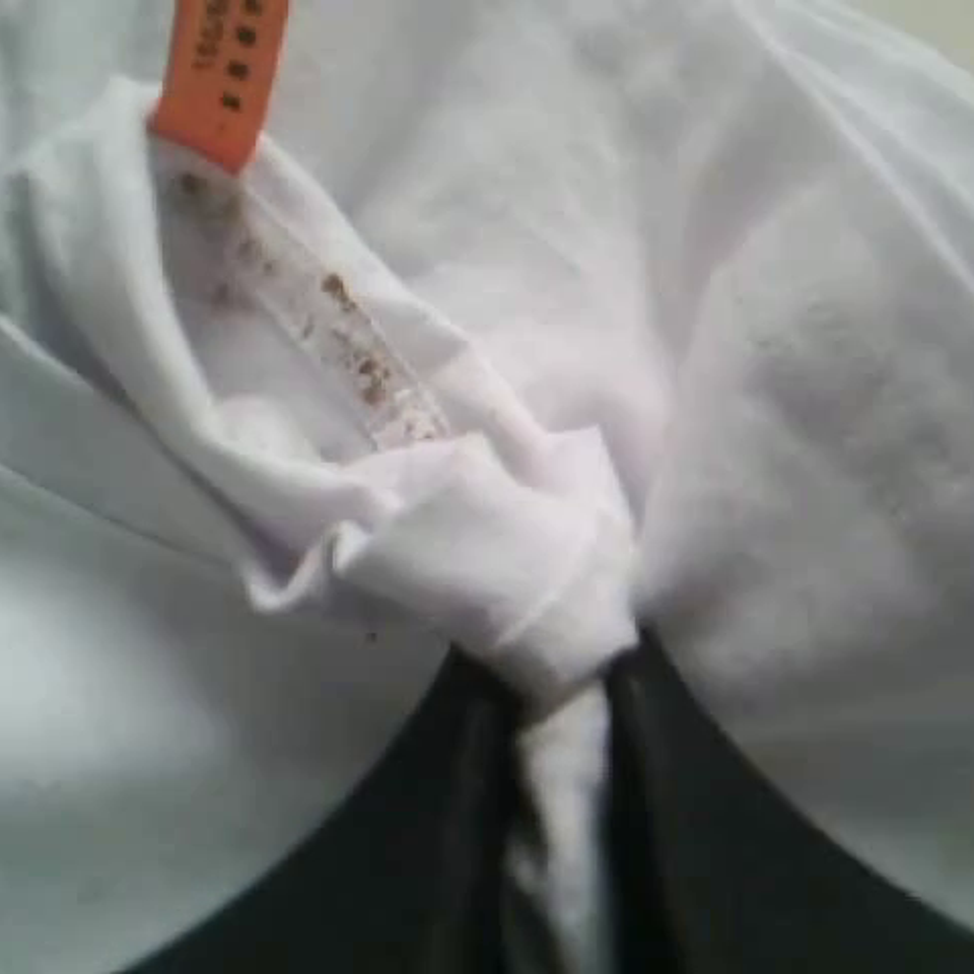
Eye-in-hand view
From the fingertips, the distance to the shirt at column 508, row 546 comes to 2.4 cm.
